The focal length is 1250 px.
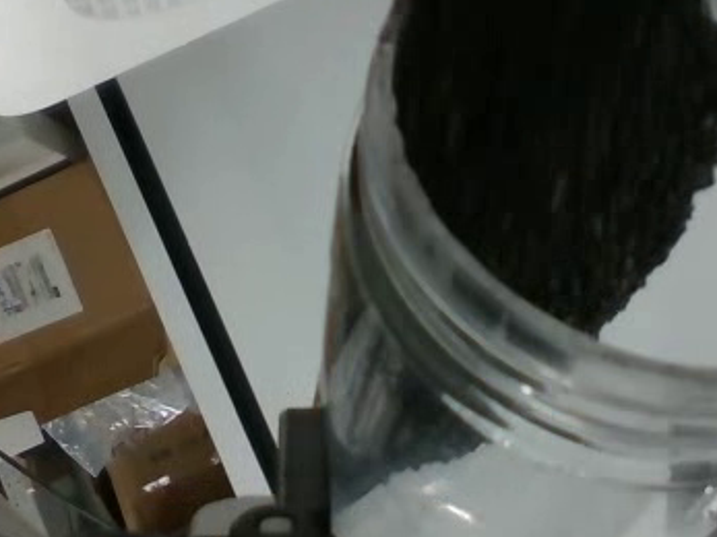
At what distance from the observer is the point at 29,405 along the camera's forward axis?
1352mm

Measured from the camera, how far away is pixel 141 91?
3.382 ft

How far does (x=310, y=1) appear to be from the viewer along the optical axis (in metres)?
0.984

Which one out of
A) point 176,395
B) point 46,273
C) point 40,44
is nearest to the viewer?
point 40,44

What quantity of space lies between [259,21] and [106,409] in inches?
23.82

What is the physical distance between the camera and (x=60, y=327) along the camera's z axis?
1308mm

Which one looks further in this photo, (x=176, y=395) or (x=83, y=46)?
(x=176, y=395)

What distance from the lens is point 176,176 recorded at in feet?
3.376

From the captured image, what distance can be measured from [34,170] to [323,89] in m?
0.405

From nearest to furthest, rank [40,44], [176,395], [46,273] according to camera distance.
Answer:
[40,44]
[46,273]
[176,395]

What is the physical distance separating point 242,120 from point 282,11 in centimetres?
9.1

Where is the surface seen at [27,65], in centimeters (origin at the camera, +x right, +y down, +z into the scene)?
(-19.0, -11.7, 71.8)

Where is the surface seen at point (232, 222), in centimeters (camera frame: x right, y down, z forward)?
(-10.3, -3.8, 101.9)

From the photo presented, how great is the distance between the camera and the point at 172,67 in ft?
3.350

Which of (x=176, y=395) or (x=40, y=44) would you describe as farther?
(x=176, y=395)

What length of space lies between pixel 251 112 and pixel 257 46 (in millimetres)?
52

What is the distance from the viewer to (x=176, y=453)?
4.874ft

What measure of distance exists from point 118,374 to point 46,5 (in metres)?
0.776

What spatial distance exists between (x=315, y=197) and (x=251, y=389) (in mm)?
170

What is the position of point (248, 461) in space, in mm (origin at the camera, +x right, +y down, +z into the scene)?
(-91, 162, 1036)

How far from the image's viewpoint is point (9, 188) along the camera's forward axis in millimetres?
1295

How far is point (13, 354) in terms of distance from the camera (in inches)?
51.57
